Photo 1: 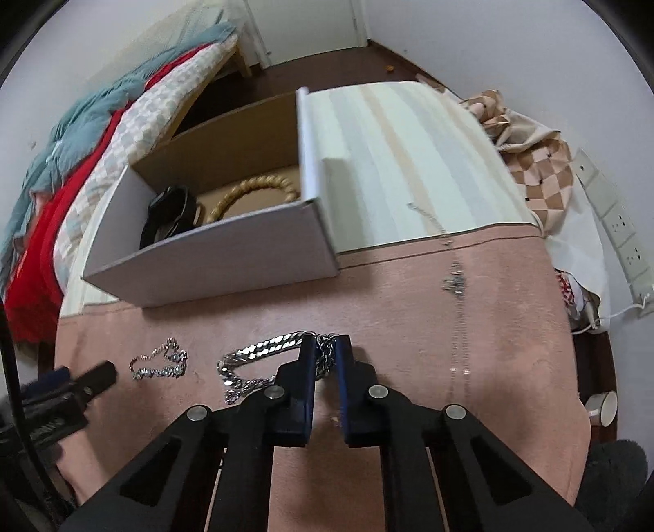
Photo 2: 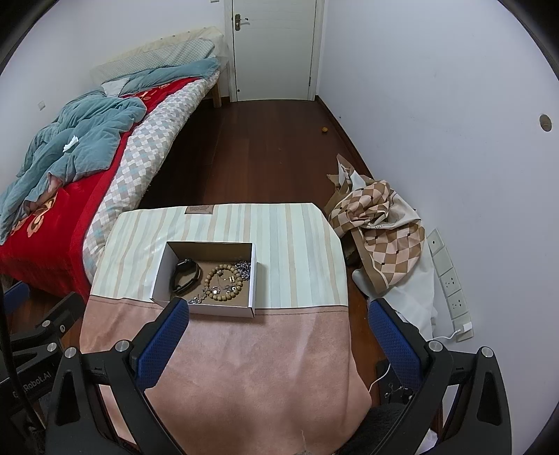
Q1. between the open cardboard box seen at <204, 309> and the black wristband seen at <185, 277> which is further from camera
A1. the black wristband

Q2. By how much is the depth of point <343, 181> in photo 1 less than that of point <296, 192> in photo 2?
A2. 1.013 m

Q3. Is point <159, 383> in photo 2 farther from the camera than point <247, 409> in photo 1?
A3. yes

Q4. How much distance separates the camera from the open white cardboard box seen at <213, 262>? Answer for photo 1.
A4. 0.125 m

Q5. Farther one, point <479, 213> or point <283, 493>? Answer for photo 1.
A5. point <479, 213>

